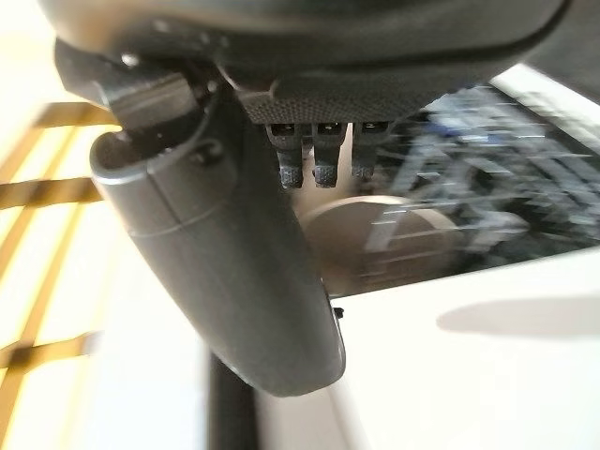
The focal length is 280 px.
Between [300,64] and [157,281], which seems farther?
[157,281]

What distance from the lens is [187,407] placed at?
0.471 feet

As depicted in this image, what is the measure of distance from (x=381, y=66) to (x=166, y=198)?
45 millimetres

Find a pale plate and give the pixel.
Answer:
(394, 240)

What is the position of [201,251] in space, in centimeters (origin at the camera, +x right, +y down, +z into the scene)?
(-1.9, 0.3, 5.5)

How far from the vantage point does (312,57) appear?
4.8 centimetres

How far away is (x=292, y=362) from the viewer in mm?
79

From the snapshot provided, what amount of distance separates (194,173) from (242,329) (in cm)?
3.8

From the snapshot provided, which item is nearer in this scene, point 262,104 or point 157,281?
point 262,104

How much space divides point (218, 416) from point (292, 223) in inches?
4.81

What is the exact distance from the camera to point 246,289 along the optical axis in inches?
2.41

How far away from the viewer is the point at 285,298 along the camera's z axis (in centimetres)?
6.8

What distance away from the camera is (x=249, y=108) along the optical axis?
66 millimetres

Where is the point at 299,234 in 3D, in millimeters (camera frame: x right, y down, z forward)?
(0, 0, 73)

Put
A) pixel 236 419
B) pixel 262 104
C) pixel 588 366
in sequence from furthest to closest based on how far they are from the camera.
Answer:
1. pixel 588 366
2. pixel 236 419
3. pixel 262 104

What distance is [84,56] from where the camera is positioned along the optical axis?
1.74 inches

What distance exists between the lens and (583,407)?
17.5 cm
